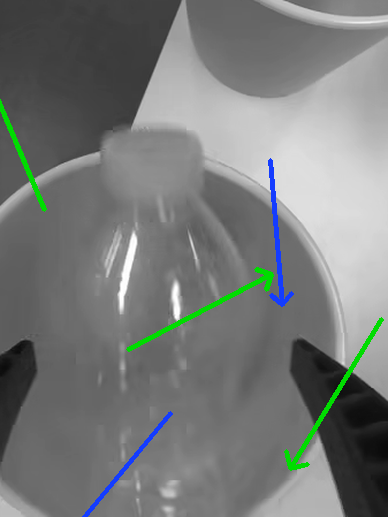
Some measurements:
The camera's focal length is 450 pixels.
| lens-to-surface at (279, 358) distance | 12.1 inches. |
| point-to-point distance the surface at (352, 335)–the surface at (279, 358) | 7.8 inches. |
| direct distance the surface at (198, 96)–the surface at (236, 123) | 1.8 inches. |
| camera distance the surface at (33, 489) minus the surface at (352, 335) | -9.1 inches. |
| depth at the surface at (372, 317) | 18.7 inches. |
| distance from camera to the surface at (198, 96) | 17.5 inches. |
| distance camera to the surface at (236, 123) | 17.7 inches. |
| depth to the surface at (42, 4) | 17.3 inches. |
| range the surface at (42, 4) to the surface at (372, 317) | 18.3 inches. |
